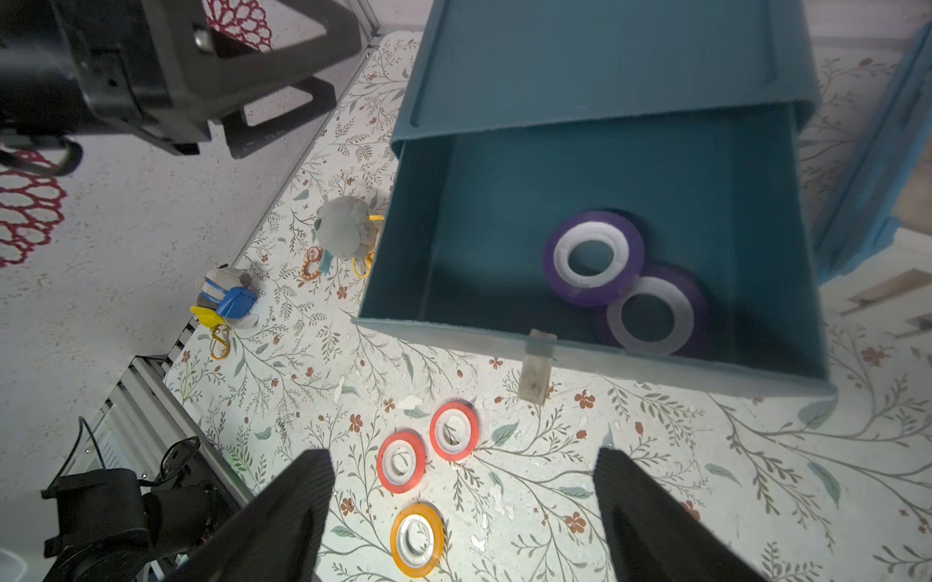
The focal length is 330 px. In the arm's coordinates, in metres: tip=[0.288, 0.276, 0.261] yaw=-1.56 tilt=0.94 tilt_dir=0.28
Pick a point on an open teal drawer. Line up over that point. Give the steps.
Open teal drawer: at (484, 202)
Going straight down, the gripper lands at: (551, 453)
Offset right in the picture ≈ -0.015 m
Offset up in the picture ≈ 0.153 m
Picture right, in the arm's axes = (cos(yaw), sin(yaw)) = (cos(-1.56), sin(-1.56)) = (0.011, -1.000)
Picture up, in the arm's axes = (-sin(yaw), cos(yaw)) = (1.000, 0.011)
Move = offset right × picture right + offset up × picture up = -0.015 × (0.011, -1.000) + 0.153 × (1.000, 0.011) = (0.153, 0.017) m
New position = tip + move = (0.288, 0.276) + (0.153, 0.017) = (0.441, 0.293) m
Distance to move = √(0.153² + 0.017²) = 0.154 m
Lined up before moving (within 0.02 m)? 0.154 ≥ 0.02, so no
